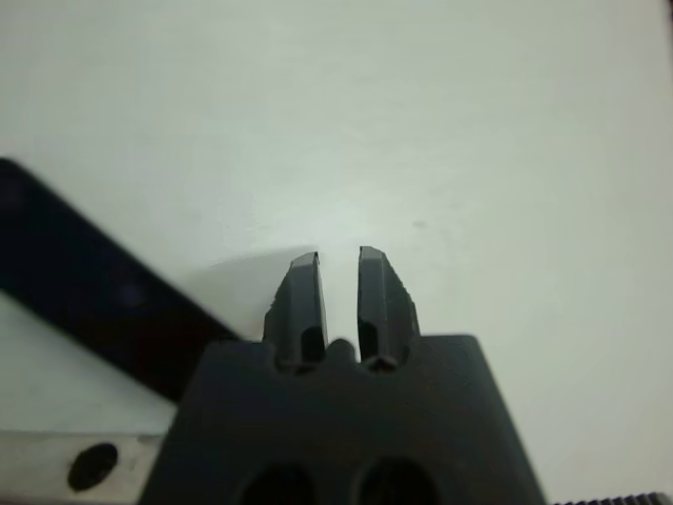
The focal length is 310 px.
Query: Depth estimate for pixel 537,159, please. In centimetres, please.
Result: Approximately 20.5 centimetres.
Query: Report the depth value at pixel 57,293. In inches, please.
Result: Roughly 3.8 inches from the viewpoint.
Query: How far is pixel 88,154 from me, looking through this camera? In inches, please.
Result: About 3.9 inches from the camera.
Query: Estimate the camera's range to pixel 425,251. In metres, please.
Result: Its depth is about 0.166 metres.
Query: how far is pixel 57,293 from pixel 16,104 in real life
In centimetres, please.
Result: 5.8 centimetres or so.
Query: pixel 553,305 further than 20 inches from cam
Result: no
